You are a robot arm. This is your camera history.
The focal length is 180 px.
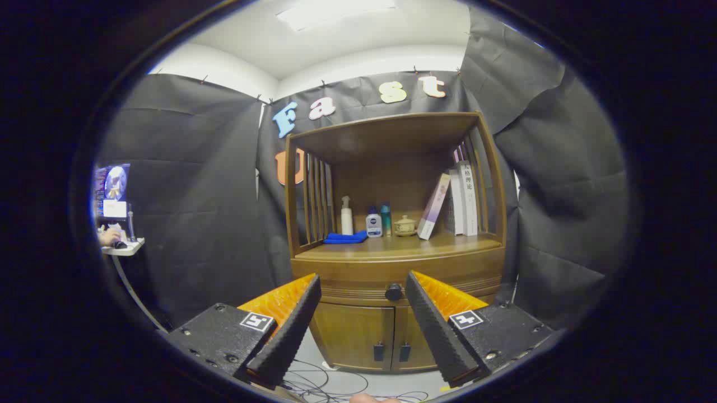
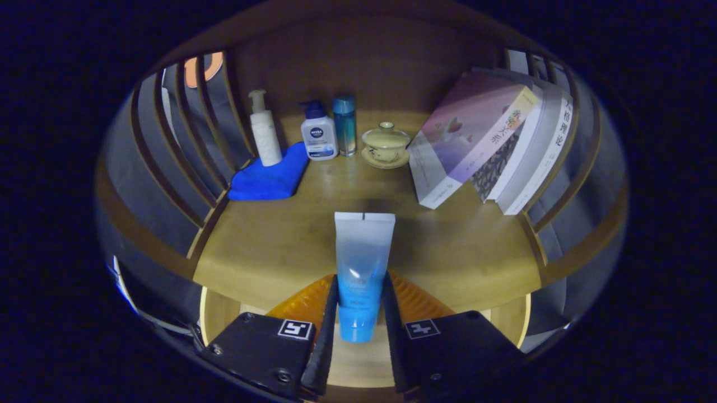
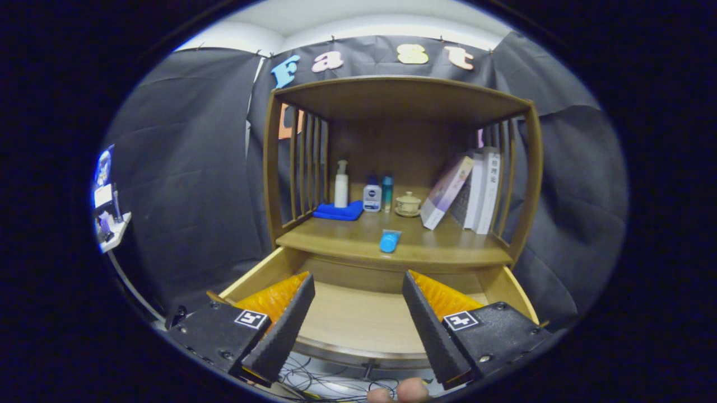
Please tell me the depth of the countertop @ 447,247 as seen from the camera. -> Roughly 363mm.
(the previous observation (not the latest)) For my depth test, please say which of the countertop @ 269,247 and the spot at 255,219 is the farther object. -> I think the spot at 255,219.
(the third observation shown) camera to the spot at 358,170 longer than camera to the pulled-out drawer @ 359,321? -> yep
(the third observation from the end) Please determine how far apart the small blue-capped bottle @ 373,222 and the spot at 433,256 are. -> Just about 364mm.
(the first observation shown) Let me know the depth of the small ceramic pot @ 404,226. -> Its depth is about 651mm.
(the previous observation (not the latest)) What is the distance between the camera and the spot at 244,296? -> It's roughly 158mm from the lens.
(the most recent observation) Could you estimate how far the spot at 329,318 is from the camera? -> 268mm or so.
